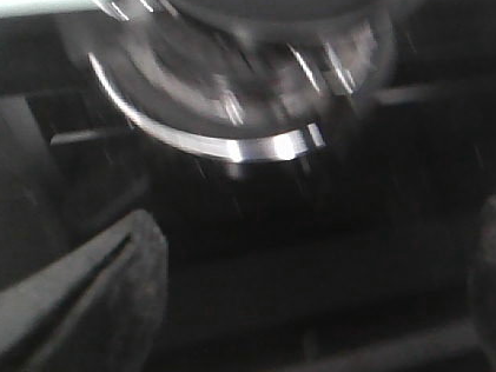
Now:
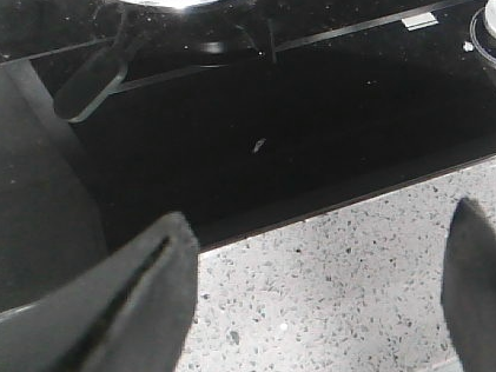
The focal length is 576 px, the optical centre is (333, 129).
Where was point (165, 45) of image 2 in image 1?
[215, 201]
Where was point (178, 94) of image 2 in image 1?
[226, 268]
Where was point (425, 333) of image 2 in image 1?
out of view
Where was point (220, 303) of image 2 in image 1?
out of view
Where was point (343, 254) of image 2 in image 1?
out of view
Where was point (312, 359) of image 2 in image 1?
out of view
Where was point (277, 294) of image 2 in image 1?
out of view
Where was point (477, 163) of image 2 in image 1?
out of view
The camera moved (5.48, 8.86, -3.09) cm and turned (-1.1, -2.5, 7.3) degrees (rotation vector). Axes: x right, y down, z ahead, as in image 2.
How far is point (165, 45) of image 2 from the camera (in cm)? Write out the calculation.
Match in image 1: (215, 201)
Lens distortion: small
With the camera's turn undone = (215, 201) rotated by (1.1, 2.5, -7.3) degrees = (250, 202)
Disparity in y = 202 − 45 = 157 px
Pixels from centre = 202 − 129 = 73 px
Depth = (focal length × move down − pixels from centre × move ahead) ÷ disparity = (576 × 8.86 − 73 × (-3.09)) ÷ 157 = (5103.36 − (-225.57)) ÷ 157 = 5328.93 ÷ 157 = 33.9 cm
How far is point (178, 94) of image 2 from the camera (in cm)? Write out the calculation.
Match in image 1: (226, 268)
Lens distortion: small
With the camera's turn undone = (226, 268) rotated by (1.1, 2.5, -7.3) degrees = (270, 266)
Disparity in y = 266 − 94 = 172 px
Pixels from centre = 266 − 129 = 137 px
Depth = (focal length × move down − pixels from centre × move ahead) ÷ disparity = (576 × 8.86 − 137 × (-3.09)) ÷ 172 = (5103.36 − (-423.33)) ÷ 172 = 5526.69 ÷ 172 = 32.1 cm
